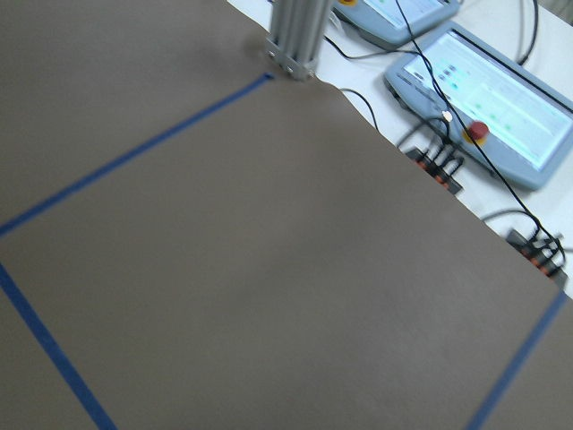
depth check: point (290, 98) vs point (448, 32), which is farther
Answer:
point (448, 32)
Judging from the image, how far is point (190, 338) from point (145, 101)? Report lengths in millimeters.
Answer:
270
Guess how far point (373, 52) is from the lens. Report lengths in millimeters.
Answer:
727
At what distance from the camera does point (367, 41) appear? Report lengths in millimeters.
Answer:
739
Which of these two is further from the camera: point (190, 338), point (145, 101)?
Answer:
point (145, 101)
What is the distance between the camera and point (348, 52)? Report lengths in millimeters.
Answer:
720
